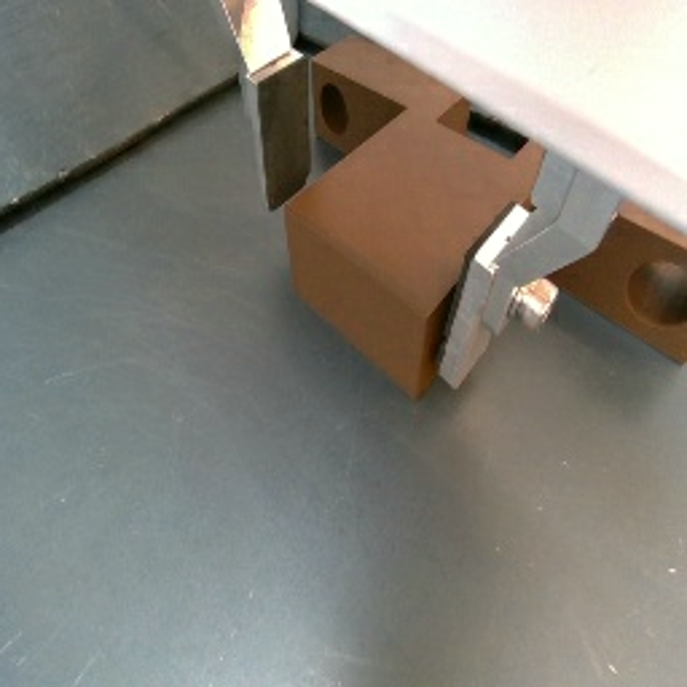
Estimate depth: pixel 146,197. [m] Number only.
=> 0.204
camera to pixel 92,379 longer than camera to pixel 25,648?
=> Yep.
What is the depth value of pixel 524,449 in m? Number only.
=> 0.128
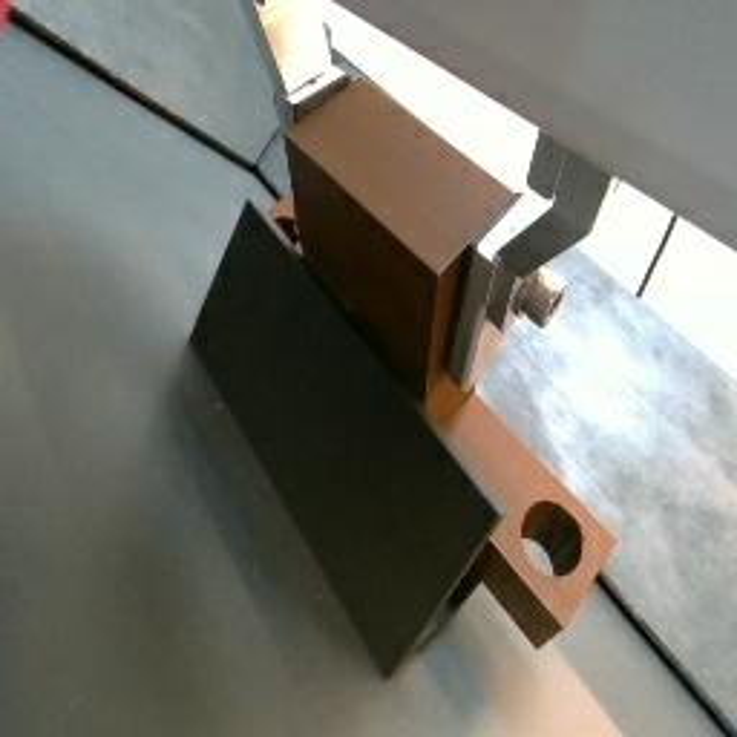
Estimate depth: the fixture at 335,464. [m] Number only.
=> 0.137
camera to pixel 620,439 longer than camera to pixel 168,476?
=> Yep.
What is the depth value of pixel 24,286 in m? Number only.
=> 0.137
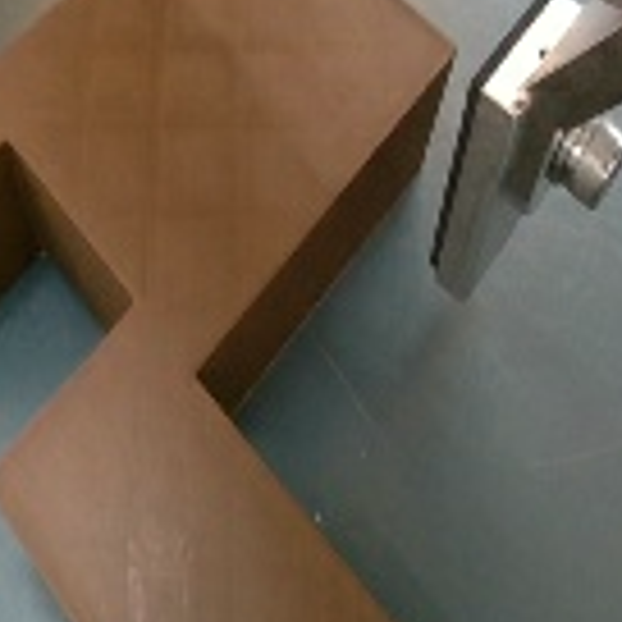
Estimate depth: the stem at 226,116. [m] Number only.
=> 0.125
What is the depth value of pixel 578,75 in m? Number only.
=> 0.103
